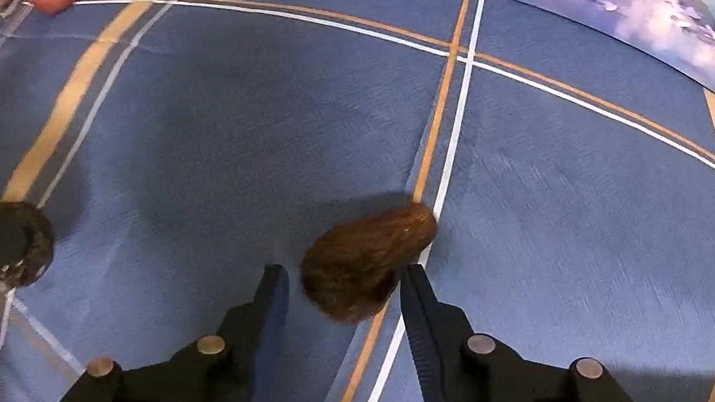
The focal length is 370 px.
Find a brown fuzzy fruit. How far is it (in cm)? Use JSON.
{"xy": [363, 259], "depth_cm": 12.4}
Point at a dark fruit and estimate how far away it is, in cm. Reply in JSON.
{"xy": [30, 251], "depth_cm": 10.6}
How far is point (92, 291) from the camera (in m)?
0.147
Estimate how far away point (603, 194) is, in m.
0.147
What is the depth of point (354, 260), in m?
0.124
